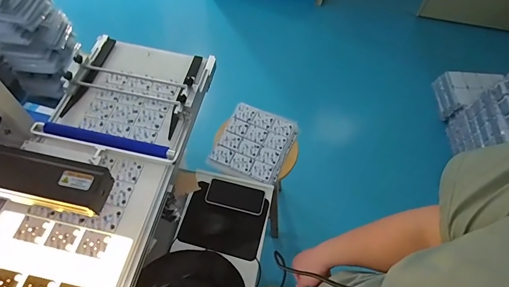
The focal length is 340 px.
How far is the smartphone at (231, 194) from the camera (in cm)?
96.5
